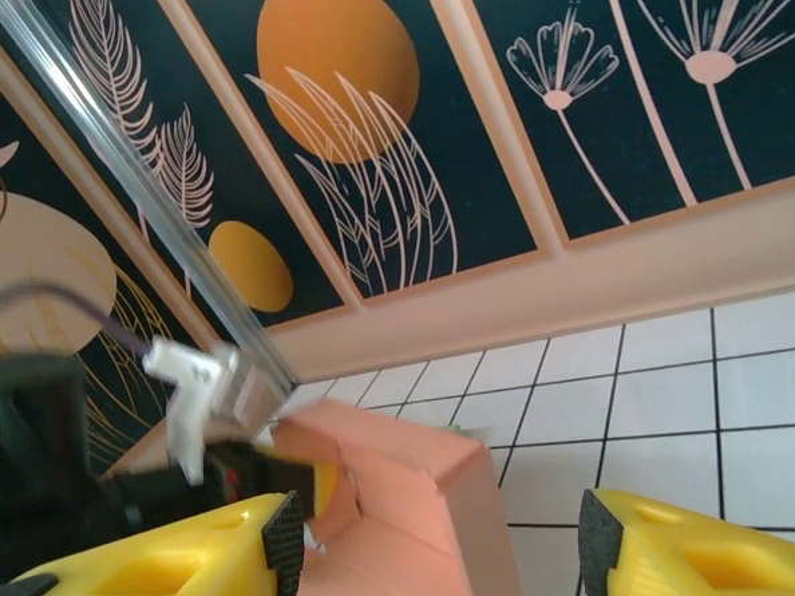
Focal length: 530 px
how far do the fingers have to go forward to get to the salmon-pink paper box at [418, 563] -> Roughly 167 mm.
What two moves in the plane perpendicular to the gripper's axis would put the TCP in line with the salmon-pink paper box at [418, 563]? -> Left: 9 mm, down: 217 mm.
